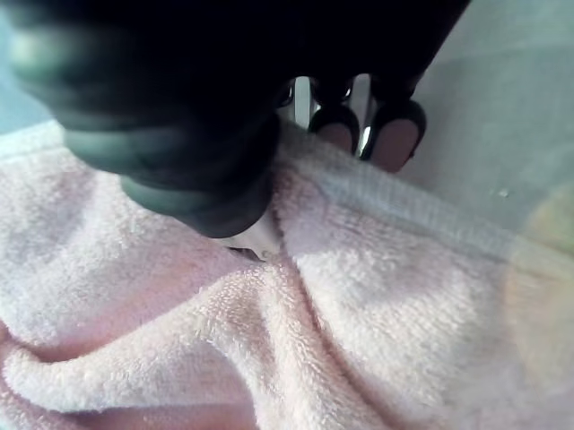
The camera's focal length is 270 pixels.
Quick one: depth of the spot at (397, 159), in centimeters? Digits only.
11.1
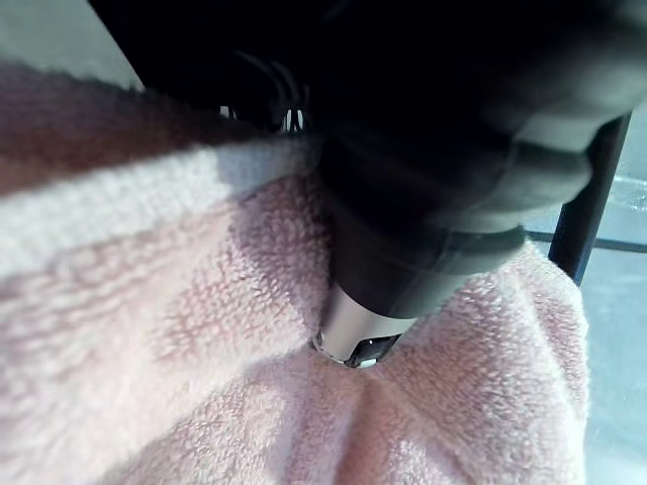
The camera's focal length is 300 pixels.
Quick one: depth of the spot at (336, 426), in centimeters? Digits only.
10.3
